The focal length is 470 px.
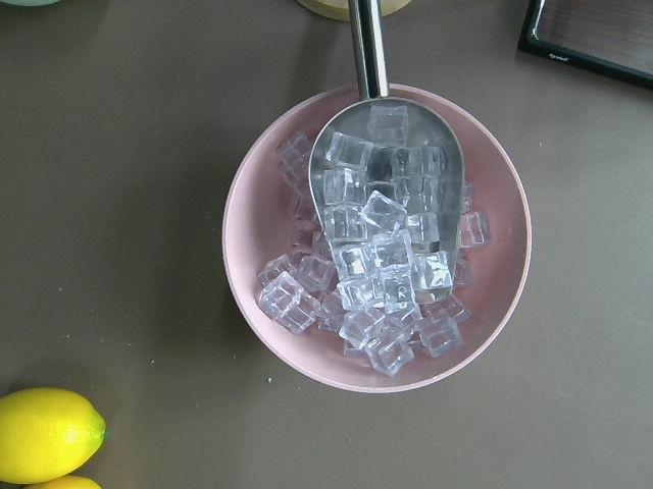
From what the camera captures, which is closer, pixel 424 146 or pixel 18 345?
pixel 424 146

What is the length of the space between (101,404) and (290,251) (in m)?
0.20

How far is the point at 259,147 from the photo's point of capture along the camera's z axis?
0.30 meters

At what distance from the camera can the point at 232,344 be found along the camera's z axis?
0.40m

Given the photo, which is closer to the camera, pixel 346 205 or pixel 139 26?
pixel 346 205

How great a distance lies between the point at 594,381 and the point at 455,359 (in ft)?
0.57

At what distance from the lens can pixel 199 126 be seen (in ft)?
1.30

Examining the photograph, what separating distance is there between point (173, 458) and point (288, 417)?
0.330 feet

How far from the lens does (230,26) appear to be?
1.308 ft

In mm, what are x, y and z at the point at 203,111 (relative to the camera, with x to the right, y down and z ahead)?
(-105, -111, 397)

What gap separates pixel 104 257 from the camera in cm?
39.4

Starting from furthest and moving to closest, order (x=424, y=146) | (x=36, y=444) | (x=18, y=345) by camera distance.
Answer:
(x=18, y=345) > (x=36, y=444) > (x=424, y=146)

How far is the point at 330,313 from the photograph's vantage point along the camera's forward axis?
0.34 meters

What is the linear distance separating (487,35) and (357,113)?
0.611 feet

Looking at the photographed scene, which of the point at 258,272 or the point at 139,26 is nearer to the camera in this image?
the point at 258,272

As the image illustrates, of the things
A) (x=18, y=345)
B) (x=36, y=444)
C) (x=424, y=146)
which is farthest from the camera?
(x=18, y=345)

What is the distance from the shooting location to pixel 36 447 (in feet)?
1.09

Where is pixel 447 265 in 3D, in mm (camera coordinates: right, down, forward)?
(78, 15, 307)

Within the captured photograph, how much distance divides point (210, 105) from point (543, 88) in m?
0.28

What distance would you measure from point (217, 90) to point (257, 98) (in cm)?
3.4

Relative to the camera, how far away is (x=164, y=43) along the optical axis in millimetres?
397

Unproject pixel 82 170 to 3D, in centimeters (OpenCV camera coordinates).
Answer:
(-20.6, -6.1, 39.5)

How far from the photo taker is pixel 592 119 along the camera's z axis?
15.87 inches
